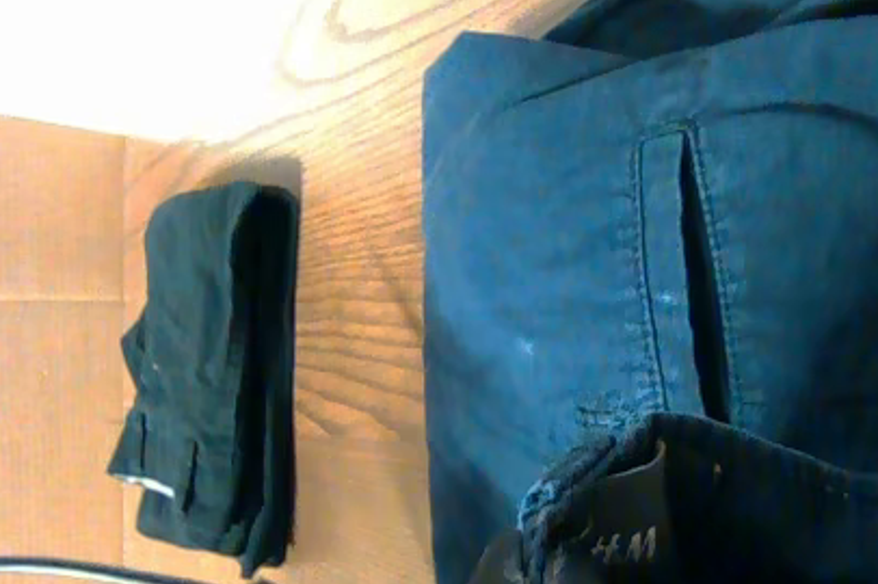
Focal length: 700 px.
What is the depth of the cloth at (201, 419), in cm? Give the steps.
Real size ≈ 24.0 cm
Opposite edges: (200, 547), (205, 190)
Apparent size = sqrt((205 - 200)^2 + (547 - 190)^2) = 357 px
Depth = focal length * real size / apparent size = 700 * 24.0 / 357 = 47.1 cm
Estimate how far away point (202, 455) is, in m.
0.45
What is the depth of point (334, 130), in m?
0.42
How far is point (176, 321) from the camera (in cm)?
47.9
